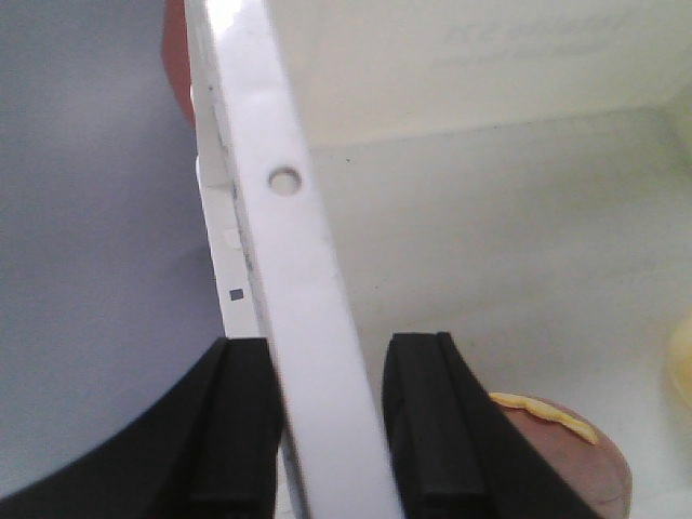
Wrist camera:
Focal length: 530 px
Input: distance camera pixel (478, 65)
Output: Around 321 millimetres
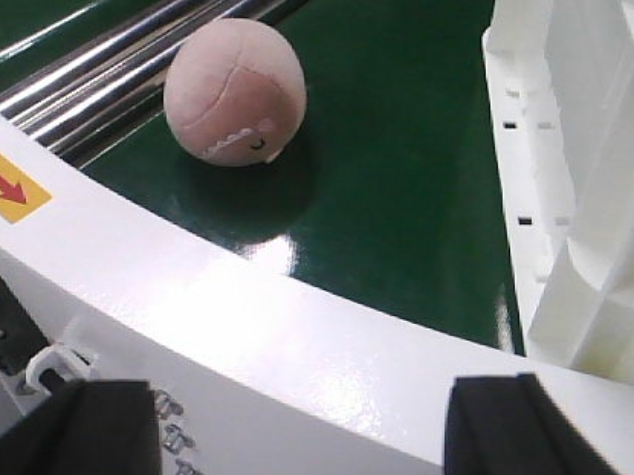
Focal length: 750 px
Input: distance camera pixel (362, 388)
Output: Around 326 millimetres
